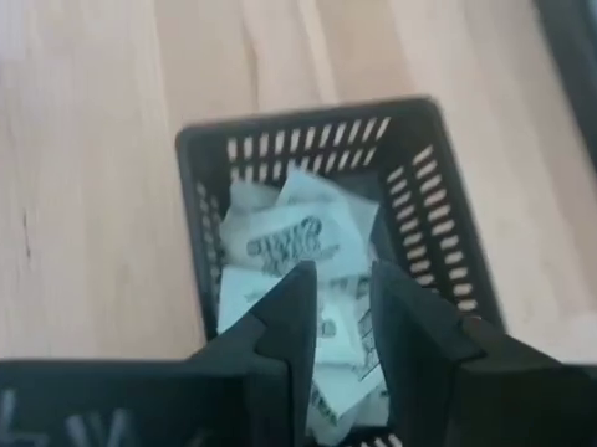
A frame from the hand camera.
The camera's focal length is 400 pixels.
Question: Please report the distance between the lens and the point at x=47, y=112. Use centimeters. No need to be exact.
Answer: 21 centimeters

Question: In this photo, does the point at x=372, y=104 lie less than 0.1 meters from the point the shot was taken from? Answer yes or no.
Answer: no

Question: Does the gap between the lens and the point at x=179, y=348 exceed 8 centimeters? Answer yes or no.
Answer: yes

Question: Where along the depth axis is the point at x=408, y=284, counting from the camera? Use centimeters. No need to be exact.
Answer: 9 centimeters

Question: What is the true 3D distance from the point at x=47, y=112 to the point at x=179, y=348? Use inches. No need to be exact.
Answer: 5 inches

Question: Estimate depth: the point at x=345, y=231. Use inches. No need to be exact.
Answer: 7 inches

